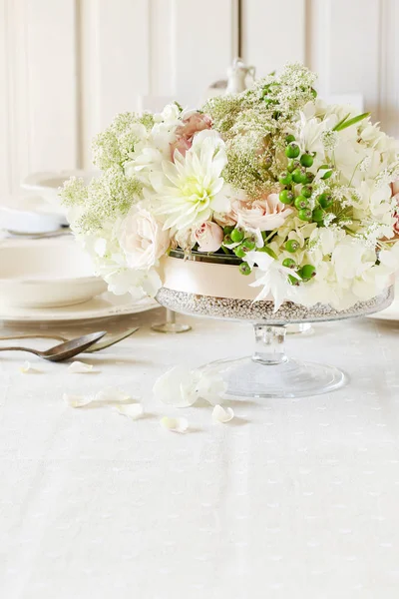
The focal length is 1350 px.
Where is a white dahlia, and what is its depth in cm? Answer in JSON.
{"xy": [192, 184], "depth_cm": 134.1}
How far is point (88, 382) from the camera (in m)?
1.46
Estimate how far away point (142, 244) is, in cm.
139.9
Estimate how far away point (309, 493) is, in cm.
114.6
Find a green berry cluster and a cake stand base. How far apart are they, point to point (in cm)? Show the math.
Green berry cluster: at (306, 183), depth ≈ 131.1 cm
Cake stand base: at (274, 370), depth ≈ 146.6 cm
Offset in the image plane ≈ 19.1 cm
Depth offset = 146.6 - 131.1 = 15.5 cm
Distance = √(offset in the image plane² + depth offset²) = √(19.1² + 15.5²) = 24.6 cm
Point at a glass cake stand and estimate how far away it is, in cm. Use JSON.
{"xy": [270, 342], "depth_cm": 148.2}
